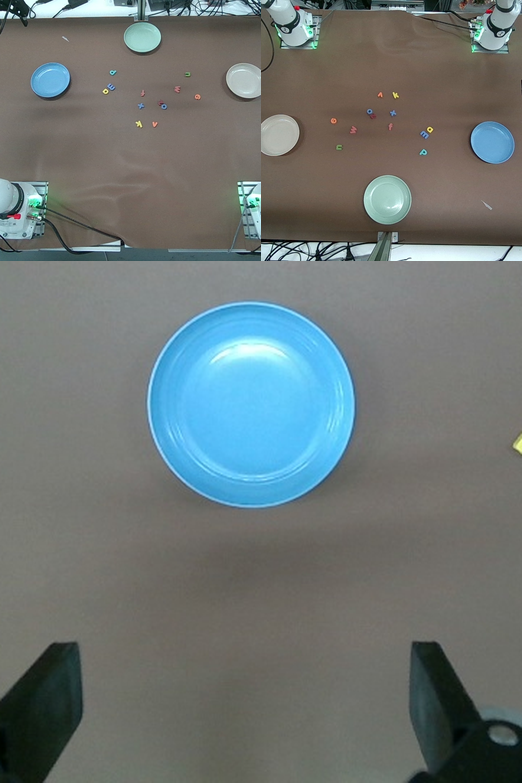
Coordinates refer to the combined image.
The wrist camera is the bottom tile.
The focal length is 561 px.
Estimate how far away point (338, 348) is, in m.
0.552
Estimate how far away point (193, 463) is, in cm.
55.3
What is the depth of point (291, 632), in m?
0.599
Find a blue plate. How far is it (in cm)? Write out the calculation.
Location: (252, 405)
Endpoints: (147, 405), (355, 405)
Apparent size = 355 − 147 = 208 px
True size ≈ 19.8 cm
Depth = focal length × true size ÷ apparent size = 561 × 19.8 ÷ 208 = 53.4 cm
